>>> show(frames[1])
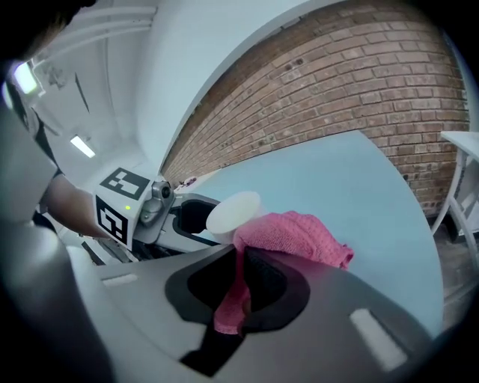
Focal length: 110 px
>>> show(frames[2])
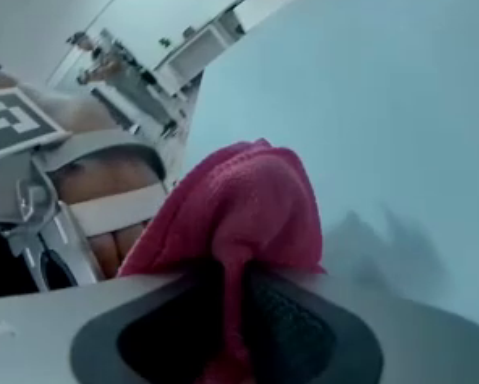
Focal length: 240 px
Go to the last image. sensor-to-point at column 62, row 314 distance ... 6 cm
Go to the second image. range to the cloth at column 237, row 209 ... 10 cm
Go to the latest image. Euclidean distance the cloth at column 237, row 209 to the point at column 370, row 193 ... 12 cm
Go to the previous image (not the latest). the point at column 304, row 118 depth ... 53 cm
